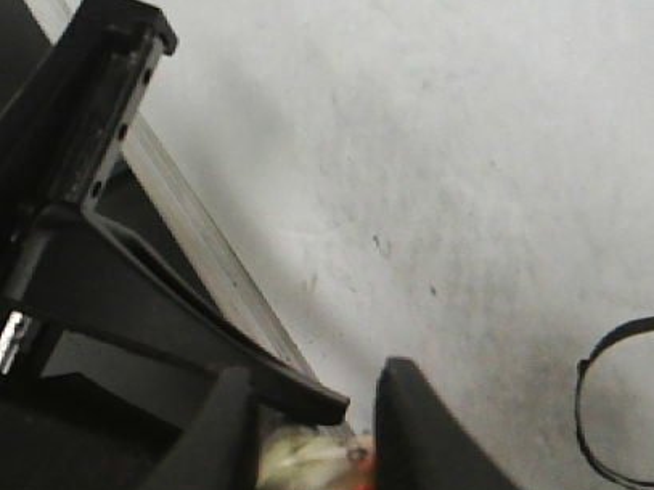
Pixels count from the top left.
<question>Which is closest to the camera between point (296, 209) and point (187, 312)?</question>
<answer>Point (187, 312)</answer>
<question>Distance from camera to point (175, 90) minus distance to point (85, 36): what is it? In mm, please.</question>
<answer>134 mm</answer>
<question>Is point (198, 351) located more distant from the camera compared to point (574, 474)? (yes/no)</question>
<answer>No</answer>
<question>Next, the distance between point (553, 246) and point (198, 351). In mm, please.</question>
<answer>99 mm</answer>
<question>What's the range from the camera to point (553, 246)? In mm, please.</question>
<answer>212 mm</answer>
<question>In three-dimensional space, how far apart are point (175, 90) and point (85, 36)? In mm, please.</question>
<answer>135 mm</answer>
